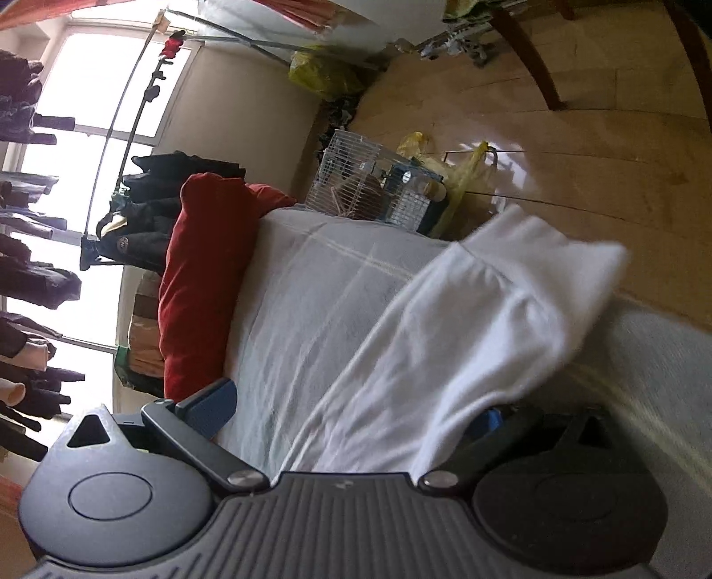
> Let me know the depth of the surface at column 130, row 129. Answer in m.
1.601 m
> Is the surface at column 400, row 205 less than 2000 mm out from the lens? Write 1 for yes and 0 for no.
1
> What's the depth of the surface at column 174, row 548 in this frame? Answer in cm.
3.5 cm
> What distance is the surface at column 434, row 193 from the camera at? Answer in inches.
31.6 in
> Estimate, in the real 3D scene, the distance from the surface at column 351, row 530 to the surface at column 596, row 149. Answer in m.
0.787 m
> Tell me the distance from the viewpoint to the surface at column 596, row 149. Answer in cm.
49.2 cm
